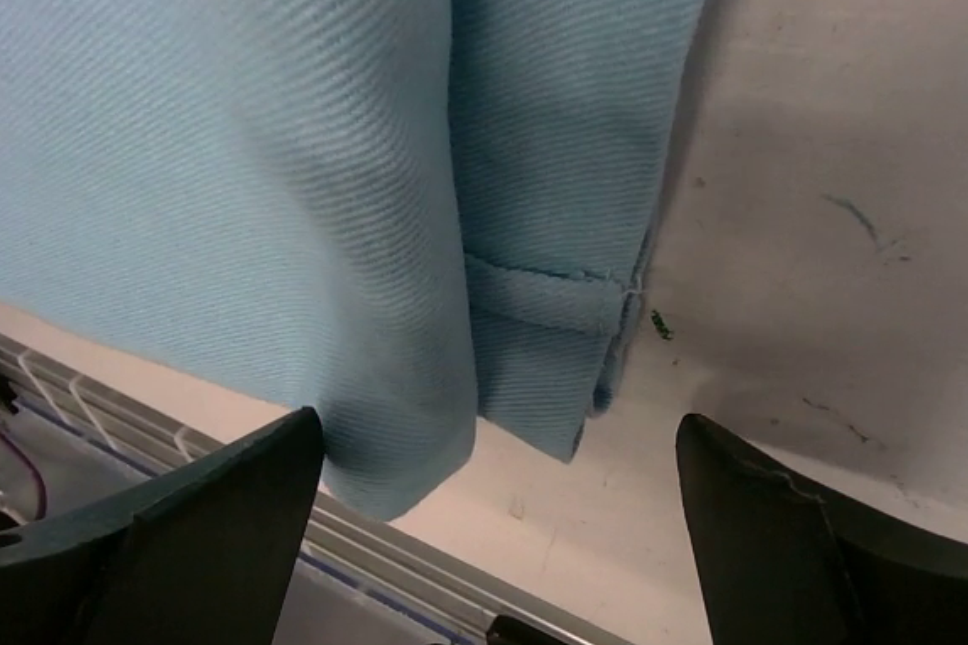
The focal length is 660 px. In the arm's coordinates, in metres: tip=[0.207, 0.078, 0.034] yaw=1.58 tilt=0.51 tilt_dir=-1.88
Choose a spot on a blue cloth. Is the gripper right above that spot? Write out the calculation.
Blue cloth: pixel (306, 71)
Going straight down, the gripper lands at: (516, 405)
Gap right in the image ~ -0.020 m
Gap up in the image ~ 0.080 m
Image right, in the arm's axes = (cos(yaw), sin(yaw)) = (cos(1.58), sin(1.58)) = (-0.009, 1.000)
Image up, in the arm's axes = (-sin(yaw), cos(yaw)) = (-1.000, -0.009)
Move = gap right * image right + gap up * image up = -0.020 * (-0.009, 1.000) + 0.080 * (-1.000, -0.009) = (-0.080, -0.021) m
Target = tip + move = (0.207, 0.078) + (-0.080, -0.021) = (0.127, 0.057) m
Length of the move = sqrt((-0.080)**2 + (-0.021)**2) = 0.083 m
Lined up (within 0.02 m)? 0.083 >= 0.02, so no
